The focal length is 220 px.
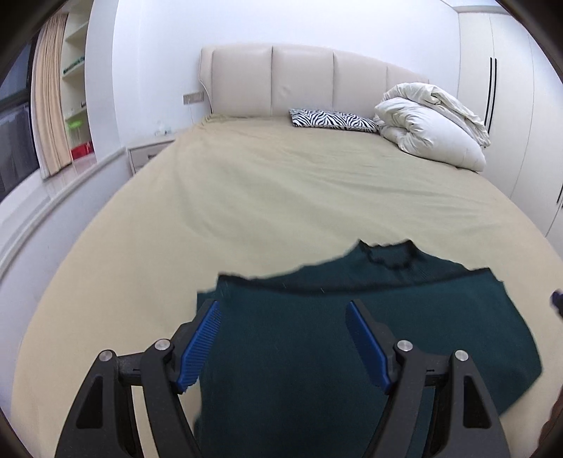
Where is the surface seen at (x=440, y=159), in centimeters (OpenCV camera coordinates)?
(82.1, -42.5, 82.5)

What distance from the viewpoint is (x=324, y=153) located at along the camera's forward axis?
29.60 inches

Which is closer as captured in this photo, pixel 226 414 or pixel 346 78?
pixel 226 414

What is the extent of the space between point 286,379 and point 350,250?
20.8 cm

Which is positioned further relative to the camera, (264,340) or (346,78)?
(346,78)

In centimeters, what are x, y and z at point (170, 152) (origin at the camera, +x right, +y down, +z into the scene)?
(-44.9, -36.9, 75.0)

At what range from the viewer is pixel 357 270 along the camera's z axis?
274mm

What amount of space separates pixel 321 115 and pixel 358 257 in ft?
4.148

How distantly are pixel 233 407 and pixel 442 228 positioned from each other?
534 mm

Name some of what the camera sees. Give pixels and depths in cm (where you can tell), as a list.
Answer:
- beige bed sheet [246,197]: 46.5 cm
- dark green knit sweater [299,338]: 20.0 cm
- zebra-print cushion [334,120]: 120.5 cm
- curtain [49,106]
- nightstand [148,155]: 127.2 cm
- padded headboard [303,81]: 125.0 cm

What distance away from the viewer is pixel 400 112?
2.900 ft

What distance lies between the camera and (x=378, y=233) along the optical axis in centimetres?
38.4

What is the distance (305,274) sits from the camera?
26.9 centimetres

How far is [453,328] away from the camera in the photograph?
0.632 feet

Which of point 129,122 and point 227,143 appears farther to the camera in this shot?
point 129,122

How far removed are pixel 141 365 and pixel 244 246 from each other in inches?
11.36

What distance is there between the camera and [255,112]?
139.1cm

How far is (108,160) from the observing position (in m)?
1.043
